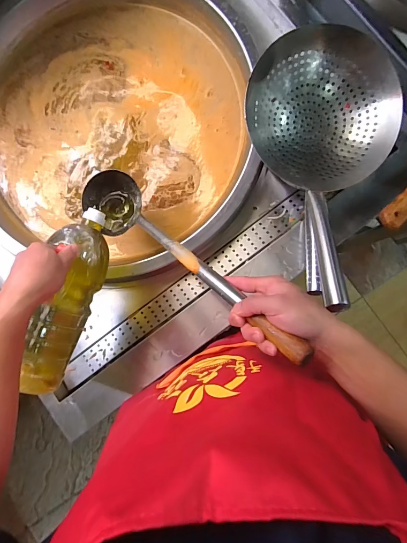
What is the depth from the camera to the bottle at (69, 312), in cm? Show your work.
Edge pixels: (88, 208), (46, 393)
Physical size parallel to the image plane ≈ 31.5 cm
Apparent size = sqrt((88 - 46)^2 + (393 - 208)^2) = 190 px
Focal length ≈ 320 px
Distance from the camera = focal length * physical size / apparent size = 320 * 31.5 / 190 = 53.1 cm
